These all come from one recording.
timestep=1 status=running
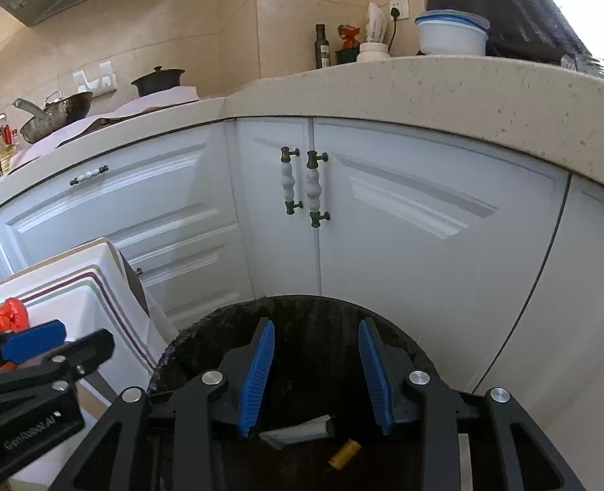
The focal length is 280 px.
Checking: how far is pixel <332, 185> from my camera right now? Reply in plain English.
The camera is separated from pixel <332, 185> by 38.5cm.
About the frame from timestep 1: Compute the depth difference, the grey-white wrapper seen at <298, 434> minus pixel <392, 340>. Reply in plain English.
The range offset of the grey-white wrapper seen at <298, 434> beyond pixel <392, 340> is 3.9cm.
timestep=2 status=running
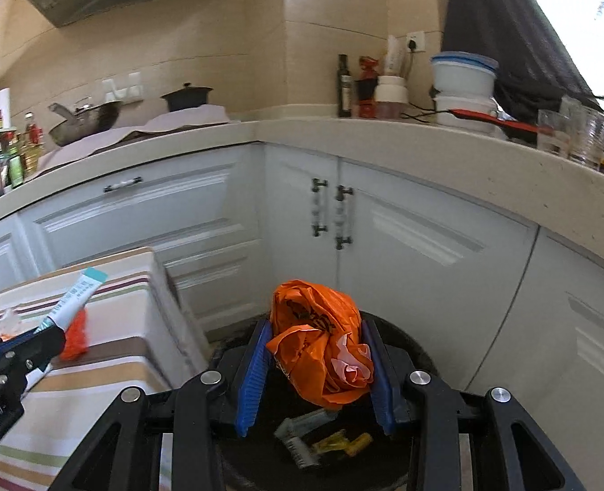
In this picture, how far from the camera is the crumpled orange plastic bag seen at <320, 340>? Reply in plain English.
In this image, the depth of the crumpled orange plastic bag seen at <320, 340> is roughly 9.7cm.
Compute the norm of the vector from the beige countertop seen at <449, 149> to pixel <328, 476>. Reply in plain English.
In the real scene, the beige countertop seen at <449, 149> and pixel <328, 476> are separated by 43.4cm, point to point.
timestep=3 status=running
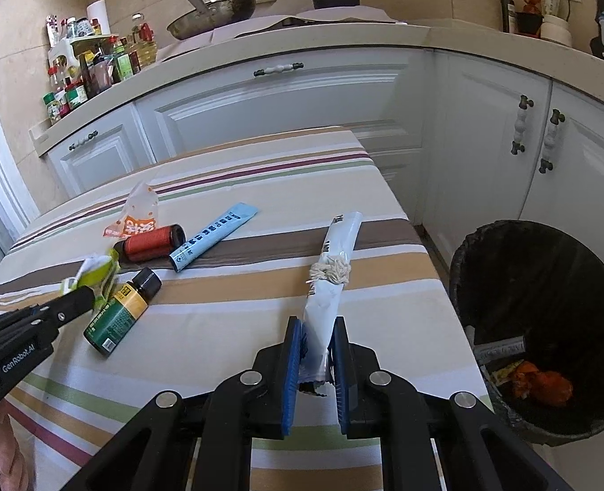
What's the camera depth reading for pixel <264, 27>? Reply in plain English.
By my estimate, pixel <264, 27> is 52.0cm from the camera.
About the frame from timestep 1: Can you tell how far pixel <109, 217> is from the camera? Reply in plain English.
In camera coordinates, pixel <109, 217> has a depth of 61.8cm.
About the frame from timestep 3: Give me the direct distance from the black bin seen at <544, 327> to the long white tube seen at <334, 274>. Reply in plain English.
In the real scene, the black bin seen at <544, 327> and the long white tube seen at <334, 274> are separated by 38.0cm, point to point.
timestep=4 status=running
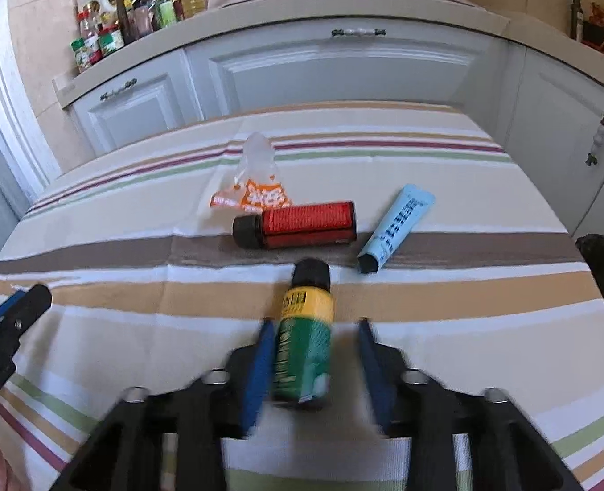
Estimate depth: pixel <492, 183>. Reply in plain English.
The depth of pixel <492, 183> is 18.7cm.
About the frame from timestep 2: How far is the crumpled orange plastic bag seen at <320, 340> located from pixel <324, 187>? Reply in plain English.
The straight-line distance between the crumpled orange plastic bag seen at <320, 340> and pixel <324, 187> is 44.8cm.
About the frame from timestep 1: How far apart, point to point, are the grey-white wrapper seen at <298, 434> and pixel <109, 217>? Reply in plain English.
Taking depth into account, the grey-white wrapper seen at <298, 434> and pixel <109, 217> are 69.3cm apart.
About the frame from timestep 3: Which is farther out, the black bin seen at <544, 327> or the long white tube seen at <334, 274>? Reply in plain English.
Of the black bin seen at <544, 327> and the long white tube seen at <334, 274>, the more distant from the viewpoint is the black bin.
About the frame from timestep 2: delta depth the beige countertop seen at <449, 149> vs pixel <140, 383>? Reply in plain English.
The beige countertop seen at <449, 149> sits deeper in the scene than pixel <140, 383>, by 4.2cm.
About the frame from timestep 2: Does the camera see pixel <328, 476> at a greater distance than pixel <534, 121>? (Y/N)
N
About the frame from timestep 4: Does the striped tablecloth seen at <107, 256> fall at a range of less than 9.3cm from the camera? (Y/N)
N
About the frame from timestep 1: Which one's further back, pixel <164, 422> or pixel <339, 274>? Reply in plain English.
Of pixel <164, 422> and pixel <339, 274>, the camera is farther from pixel <339, 274>.
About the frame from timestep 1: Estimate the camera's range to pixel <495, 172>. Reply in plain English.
Pixel <495, 172> appears at a camera distance of 17.1cm.
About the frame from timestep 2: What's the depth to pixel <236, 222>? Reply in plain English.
Relative to the camera, pixel <236, 222> sits at a depth of 85.1cm.
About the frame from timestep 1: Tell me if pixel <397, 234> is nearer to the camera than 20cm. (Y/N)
N
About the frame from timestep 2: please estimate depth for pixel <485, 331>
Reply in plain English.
The range from the camera to pixel <485, 331> is 26.5cm.
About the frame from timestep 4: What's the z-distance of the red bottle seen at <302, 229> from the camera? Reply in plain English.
The red bottle seen at <302, 229> has a depth from the camera of 15.0cm.
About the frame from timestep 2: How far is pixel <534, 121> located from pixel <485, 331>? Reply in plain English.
Going straight from pixel <534, 121> to pixel <485, 331> covers 61.0cm.
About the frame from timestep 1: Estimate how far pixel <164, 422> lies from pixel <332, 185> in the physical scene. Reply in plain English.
Pixel <332, 185> and pixel <164, 422> sit about 36.1cm from each other.
